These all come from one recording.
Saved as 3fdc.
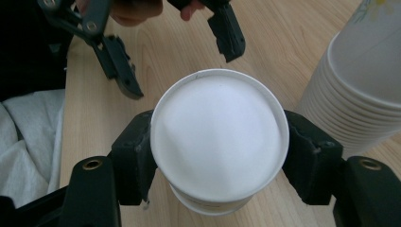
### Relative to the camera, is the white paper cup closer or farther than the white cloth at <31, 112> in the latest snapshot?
Closer

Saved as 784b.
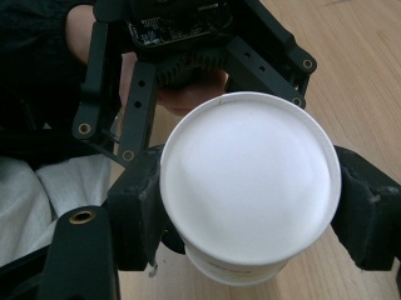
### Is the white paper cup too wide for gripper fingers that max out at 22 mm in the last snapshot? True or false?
True

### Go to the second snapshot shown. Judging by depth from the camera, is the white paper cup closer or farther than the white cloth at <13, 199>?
Closer

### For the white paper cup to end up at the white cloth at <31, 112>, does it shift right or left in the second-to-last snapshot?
Left

